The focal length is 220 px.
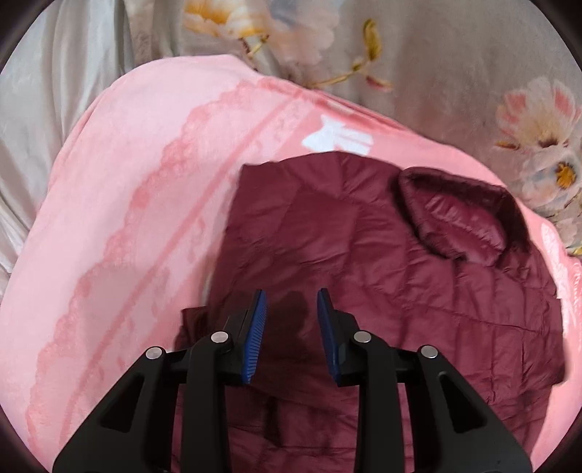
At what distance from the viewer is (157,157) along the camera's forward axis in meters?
0.21

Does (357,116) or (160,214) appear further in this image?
(357,116)

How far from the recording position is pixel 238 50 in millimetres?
283

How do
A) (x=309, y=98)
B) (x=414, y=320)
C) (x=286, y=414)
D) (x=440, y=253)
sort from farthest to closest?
(x=309, y=98), (x=440, y=253), (x=414, y=320), (x=286, y=414)

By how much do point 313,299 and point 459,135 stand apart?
368mm

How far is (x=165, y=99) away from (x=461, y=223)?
1.361 ft

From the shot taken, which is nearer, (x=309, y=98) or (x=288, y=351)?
(x=288, y=351)

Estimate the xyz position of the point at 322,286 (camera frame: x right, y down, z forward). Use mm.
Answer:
(25, 39, 173)

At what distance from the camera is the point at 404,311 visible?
0.17 m

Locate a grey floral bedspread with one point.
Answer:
[454, 65]

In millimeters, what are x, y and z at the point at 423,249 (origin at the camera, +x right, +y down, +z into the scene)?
(135, 14, 201)

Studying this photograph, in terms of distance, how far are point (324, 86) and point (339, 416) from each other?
1.410 ft

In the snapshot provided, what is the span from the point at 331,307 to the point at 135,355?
0.528 feet

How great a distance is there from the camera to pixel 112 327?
13.9cm

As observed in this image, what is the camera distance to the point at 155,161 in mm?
205

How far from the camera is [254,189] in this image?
8.24 inches

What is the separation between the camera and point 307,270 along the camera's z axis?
0.18 m

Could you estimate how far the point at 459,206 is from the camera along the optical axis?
0.756 feet

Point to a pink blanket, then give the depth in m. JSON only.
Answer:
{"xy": [127, 203], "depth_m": 0.193}
